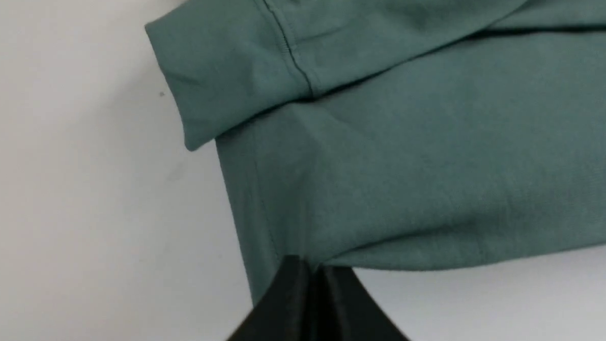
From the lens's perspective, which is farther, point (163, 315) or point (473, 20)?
point (163, 315)

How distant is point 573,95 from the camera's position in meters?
0.202

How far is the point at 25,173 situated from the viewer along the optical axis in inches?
11.91

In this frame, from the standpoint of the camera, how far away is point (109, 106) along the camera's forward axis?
0.279 m

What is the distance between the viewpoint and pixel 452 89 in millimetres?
213

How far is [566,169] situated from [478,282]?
0.247 ft

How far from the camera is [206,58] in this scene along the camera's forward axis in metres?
0.226

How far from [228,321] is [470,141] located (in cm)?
17.2

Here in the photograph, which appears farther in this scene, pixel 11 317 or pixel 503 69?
pixel 11 317

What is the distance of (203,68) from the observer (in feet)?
0.743

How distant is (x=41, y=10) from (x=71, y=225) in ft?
0.443

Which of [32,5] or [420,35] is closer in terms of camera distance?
[420,35]

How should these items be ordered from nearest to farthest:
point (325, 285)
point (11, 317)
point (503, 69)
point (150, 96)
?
point (325, 285) → point (503, 69) → point (150, 96) → point (11, 317)

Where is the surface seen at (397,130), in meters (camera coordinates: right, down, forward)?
(0.042, -0.018, 0.205)

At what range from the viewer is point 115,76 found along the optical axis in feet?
0.902

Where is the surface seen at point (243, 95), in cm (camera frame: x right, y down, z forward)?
(-2.9, -3.7, 22.6)

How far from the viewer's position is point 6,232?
1.025 ft

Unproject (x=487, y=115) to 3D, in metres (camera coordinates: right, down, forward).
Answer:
(0.081, -0.024, 0.203)

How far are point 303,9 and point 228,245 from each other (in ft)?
0.446

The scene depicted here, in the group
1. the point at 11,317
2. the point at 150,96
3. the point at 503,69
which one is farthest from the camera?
the point at 11,317

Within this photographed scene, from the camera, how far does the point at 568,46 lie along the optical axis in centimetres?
21.5

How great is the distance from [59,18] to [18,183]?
111mm
